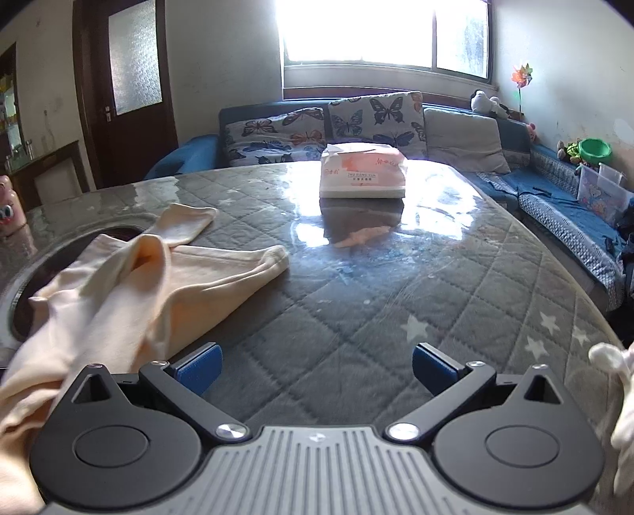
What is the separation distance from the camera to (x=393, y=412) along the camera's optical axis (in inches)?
5.96

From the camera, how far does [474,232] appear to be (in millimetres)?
314

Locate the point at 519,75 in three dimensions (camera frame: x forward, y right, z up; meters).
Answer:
(1.477, 1.570, 1.549)

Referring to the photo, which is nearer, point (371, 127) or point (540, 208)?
point (540, 208)

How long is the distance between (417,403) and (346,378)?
0.150 feet

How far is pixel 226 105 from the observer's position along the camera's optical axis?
1.671 m

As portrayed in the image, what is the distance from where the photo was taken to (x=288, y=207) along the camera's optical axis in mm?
373

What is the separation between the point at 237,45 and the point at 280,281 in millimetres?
1992

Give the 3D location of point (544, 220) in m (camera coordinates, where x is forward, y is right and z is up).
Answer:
(1.141, 1.147, 0.278)

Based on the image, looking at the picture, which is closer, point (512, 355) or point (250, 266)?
point (512, 355)

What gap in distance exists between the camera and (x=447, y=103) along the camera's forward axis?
191.5 cm

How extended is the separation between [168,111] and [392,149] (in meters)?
1.989

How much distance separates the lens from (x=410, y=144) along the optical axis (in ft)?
5.388

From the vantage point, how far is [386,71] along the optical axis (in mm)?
2028

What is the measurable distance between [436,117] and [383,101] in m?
0.377

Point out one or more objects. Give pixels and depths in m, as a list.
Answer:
- tissue pack (363,172): 0.369 m
- garment (131,285): 0.201 m
- bare quilted table cover (356,297): 0.231 m

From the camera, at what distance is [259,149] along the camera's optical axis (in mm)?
1539

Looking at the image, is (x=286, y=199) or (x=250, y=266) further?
(x=286, y=199)
